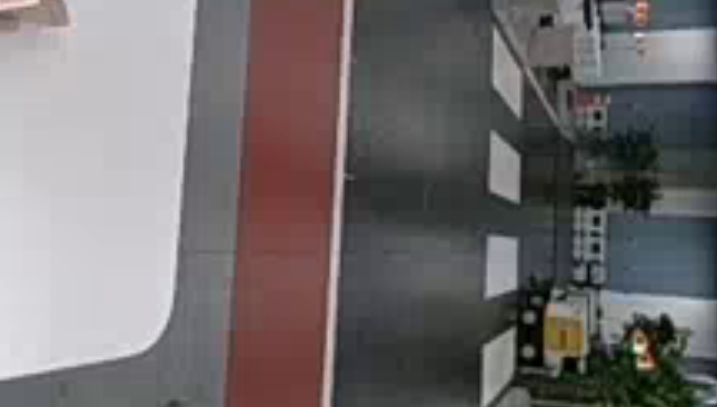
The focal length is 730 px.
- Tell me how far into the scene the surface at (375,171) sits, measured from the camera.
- About 3.67 meters
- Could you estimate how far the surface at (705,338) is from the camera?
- About 14.10 meters
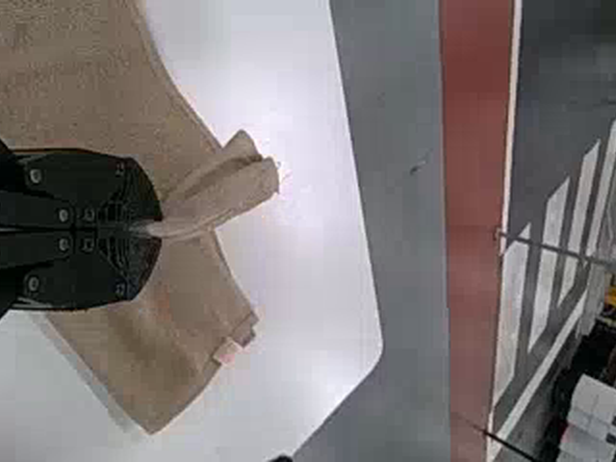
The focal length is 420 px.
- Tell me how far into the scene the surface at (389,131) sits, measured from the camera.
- About 1.99 meters
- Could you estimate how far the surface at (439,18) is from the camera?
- About 2.02 meters
